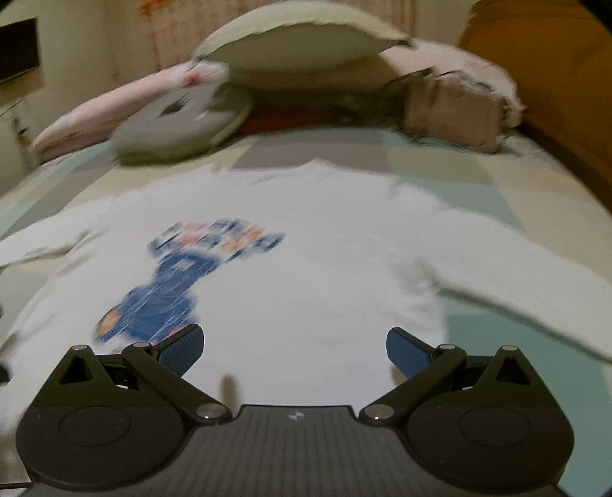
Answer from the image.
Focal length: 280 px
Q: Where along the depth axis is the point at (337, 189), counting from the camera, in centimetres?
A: 32.8 centimetres.
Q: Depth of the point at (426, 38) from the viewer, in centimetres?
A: 151.0 centimetres.
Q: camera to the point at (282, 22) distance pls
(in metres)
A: 0.386 metres.
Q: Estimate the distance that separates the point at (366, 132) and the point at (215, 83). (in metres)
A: 0.402 metres.
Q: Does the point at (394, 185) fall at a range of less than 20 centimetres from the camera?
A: No.
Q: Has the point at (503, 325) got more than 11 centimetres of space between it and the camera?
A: Yes.
